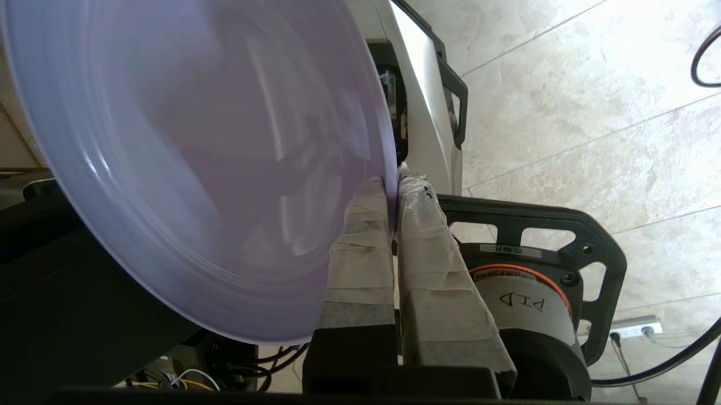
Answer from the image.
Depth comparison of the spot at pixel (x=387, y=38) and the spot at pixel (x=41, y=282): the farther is the spot at pixel (x=387, y=38).
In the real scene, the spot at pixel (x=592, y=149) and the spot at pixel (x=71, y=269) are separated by 113 cm, point to point.
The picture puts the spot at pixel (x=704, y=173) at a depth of 95 cm.
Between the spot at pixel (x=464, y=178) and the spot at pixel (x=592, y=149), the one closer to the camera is the spot at pixel (x=592, y=149).
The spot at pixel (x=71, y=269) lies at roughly 22 cm from the camera.
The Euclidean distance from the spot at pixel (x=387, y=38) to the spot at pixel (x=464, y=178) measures 55 cm.
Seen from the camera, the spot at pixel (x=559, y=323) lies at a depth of 21 cm.
